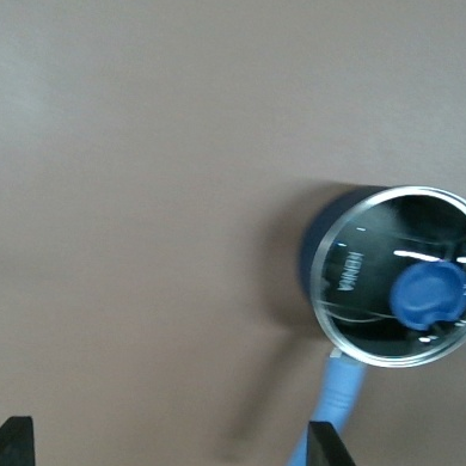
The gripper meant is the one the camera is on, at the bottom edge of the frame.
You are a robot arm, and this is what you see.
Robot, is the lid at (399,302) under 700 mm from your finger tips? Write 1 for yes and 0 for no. 1
